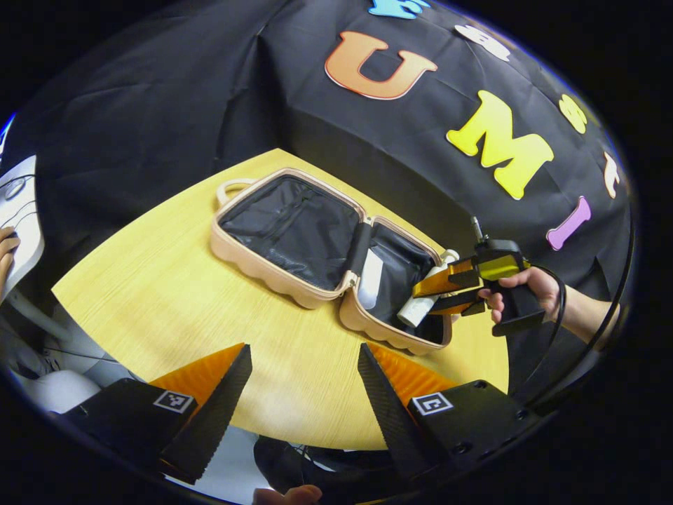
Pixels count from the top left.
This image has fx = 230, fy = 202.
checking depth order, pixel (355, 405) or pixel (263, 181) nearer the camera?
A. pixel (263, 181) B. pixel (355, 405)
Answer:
B.
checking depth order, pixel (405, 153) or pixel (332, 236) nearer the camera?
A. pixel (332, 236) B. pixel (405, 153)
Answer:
A.
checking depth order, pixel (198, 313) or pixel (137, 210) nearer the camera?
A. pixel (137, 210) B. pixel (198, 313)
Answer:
B.
